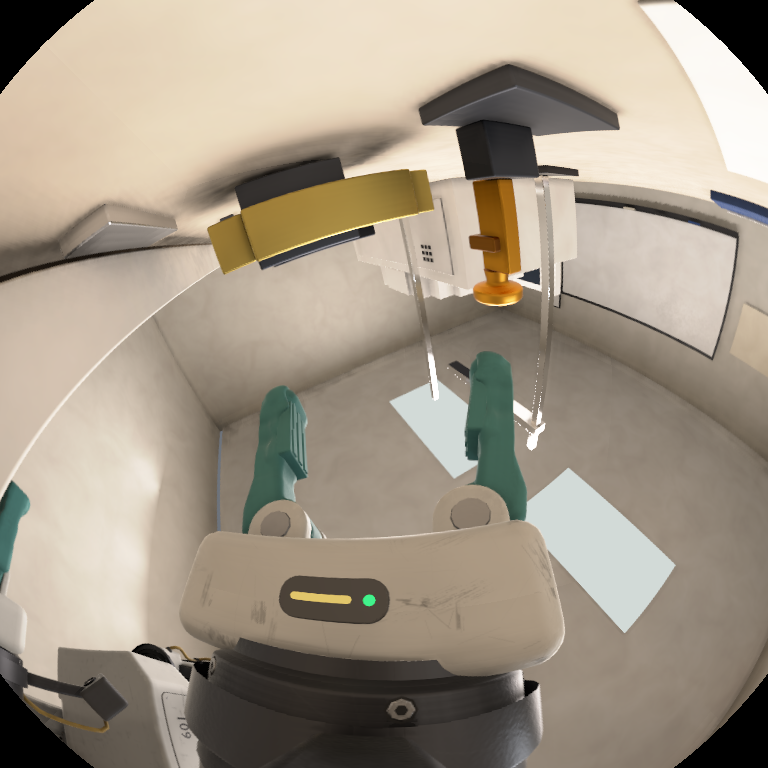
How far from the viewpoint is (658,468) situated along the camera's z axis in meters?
1.784

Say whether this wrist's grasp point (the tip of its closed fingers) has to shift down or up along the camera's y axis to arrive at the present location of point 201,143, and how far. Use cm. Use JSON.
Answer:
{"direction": "up", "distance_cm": 12.0}

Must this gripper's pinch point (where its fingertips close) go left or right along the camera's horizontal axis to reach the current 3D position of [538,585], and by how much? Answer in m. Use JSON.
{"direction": "right", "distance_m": 0.024}

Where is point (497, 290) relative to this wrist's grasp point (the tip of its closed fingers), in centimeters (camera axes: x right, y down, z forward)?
(9.1, -7.7, 8.9)

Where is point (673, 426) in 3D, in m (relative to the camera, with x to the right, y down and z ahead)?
(3.189, 0.468, 2.029)

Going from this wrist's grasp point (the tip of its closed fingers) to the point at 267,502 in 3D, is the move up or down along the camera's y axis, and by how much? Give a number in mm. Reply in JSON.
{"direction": "down", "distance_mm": 33}

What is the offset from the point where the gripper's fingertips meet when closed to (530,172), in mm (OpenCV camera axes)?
(103, -150, 23)

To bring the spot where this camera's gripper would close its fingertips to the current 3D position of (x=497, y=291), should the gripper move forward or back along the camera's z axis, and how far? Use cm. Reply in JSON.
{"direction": "forward", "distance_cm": 8.8}

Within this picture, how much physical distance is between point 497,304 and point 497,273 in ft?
0.083

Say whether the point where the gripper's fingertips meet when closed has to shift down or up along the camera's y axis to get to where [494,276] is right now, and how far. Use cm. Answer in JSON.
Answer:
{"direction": "up", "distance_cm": 8.9}

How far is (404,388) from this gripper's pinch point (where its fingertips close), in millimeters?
3629

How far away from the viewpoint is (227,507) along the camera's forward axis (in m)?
2.664

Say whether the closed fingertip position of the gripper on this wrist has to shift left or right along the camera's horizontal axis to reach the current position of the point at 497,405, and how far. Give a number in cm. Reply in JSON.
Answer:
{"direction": "right", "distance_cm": 3.8}

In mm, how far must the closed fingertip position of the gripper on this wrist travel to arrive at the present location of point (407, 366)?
4053

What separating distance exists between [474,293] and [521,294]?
40 mm

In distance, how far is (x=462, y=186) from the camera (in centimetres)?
84.4

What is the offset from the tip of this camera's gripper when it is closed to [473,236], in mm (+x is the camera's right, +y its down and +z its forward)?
(72, -119, 79)

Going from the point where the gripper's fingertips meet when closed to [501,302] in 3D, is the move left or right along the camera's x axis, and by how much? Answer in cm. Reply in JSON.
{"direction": "right", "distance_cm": 9.4}

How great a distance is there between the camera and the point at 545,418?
2742mm

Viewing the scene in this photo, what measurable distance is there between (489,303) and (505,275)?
2.8 cm
